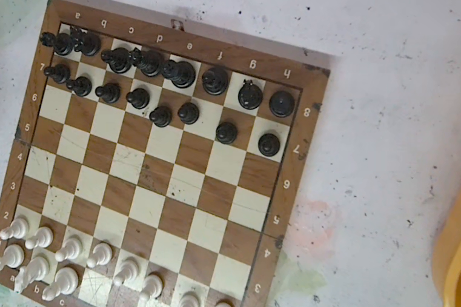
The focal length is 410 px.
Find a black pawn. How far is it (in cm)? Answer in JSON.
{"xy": [187, 112], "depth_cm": 31.2}
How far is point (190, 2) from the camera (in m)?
0.333
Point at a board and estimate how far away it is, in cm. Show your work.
Location: (187, 203)
Edge pixels: (10, 156), (285, 231)
Size in the image = √((285 - 10)² + (231 - 156)²) = 285 px
Actual size ≈ 23.7 cm
Distance from the camera = focal length · actual size / size in the image = 410 · 23.7 / 285 = 34.1 cm
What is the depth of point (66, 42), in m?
0.339
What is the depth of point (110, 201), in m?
0.333
